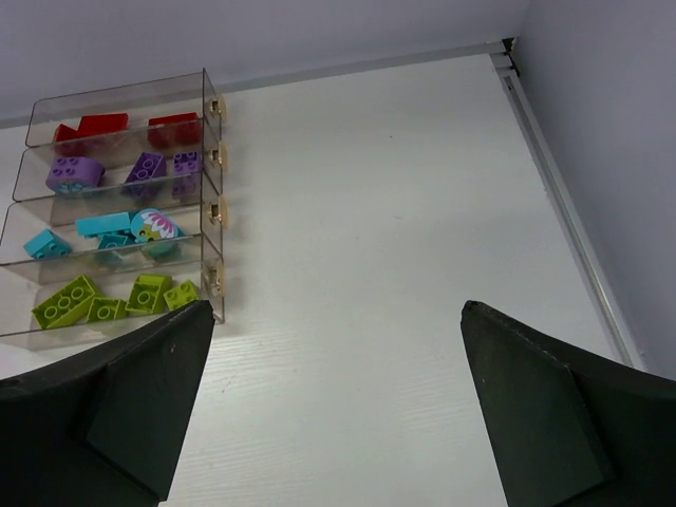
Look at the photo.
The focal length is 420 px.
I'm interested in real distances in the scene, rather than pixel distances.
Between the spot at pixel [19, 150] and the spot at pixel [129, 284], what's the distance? 292 mm
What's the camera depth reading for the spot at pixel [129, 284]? 472 mm
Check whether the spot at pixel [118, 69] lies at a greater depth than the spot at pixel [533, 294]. yes
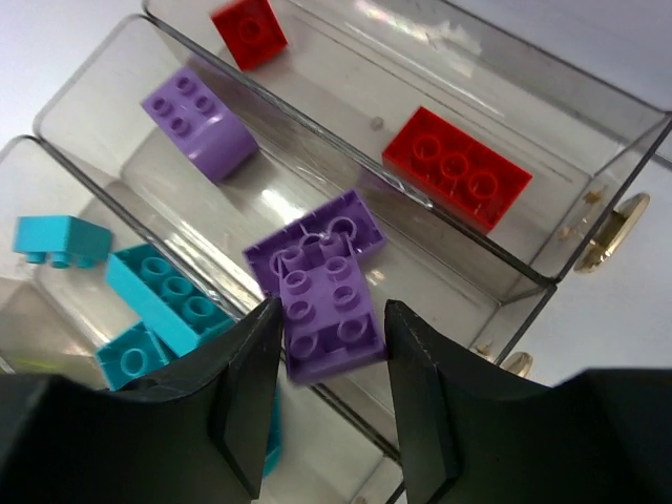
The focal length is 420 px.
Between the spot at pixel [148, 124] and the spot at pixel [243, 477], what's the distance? 219 mm
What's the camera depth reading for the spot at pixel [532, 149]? 213 mm
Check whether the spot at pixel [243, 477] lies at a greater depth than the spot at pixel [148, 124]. no
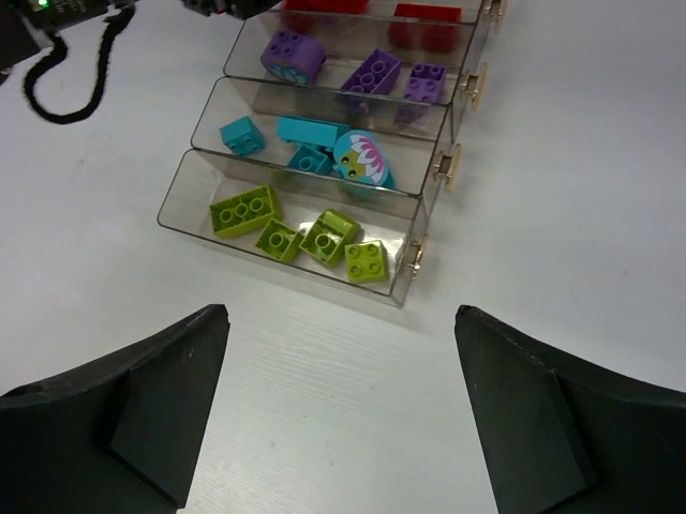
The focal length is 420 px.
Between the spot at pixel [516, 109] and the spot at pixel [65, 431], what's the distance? 405 mm
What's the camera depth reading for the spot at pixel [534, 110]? 373 mm
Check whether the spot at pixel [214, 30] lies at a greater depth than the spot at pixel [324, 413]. yes
